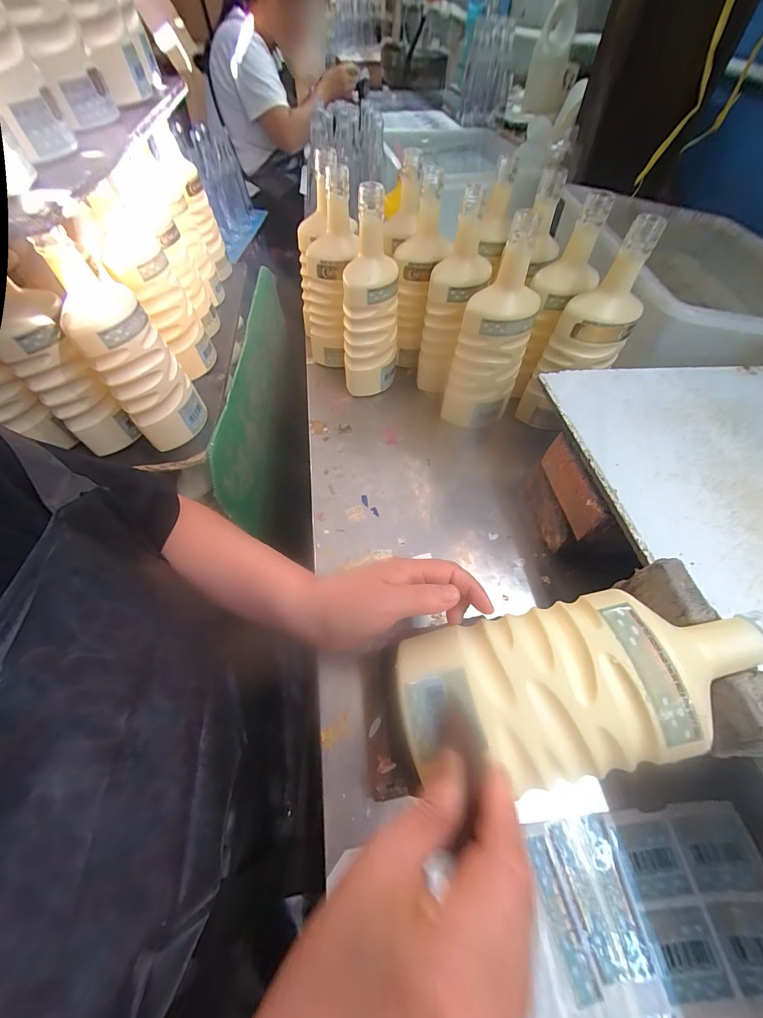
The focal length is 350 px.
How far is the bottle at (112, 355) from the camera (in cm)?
40.0
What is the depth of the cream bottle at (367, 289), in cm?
49.1
